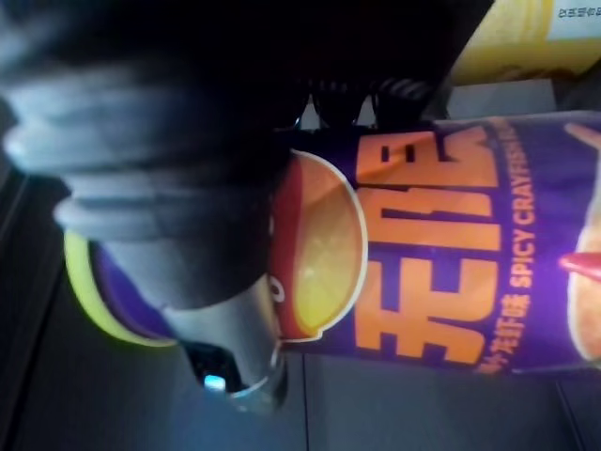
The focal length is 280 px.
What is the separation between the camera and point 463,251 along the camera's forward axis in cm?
7.0

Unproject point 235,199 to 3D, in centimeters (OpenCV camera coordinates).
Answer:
(-1.1, -0.7, 5.5)

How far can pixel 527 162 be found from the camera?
0.07 m

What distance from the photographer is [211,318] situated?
0.06 meters

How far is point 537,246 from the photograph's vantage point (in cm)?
6.9

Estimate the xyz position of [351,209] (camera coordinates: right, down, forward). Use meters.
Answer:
(0.016, -0.007, 0.077)

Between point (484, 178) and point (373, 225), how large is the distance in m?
0.03

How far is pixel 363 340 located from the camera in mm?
79

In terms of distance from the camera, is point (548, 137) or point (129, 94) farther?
point (548, 137)

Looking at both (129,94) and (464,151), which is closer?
(129,94)

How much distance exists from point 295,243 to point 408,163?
39mm

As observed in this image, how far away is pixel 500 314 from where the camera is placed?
0.236 feet

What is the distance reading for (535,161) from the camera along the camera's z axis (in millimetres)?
75

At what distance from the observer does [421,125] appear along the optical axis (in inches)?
3.38

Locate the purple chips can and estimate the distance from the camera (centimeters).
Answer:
[452, 254], 7.0 centimeters

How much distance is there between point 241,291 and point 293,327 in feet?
0.08

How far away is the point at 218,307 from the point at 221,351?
0.042ft
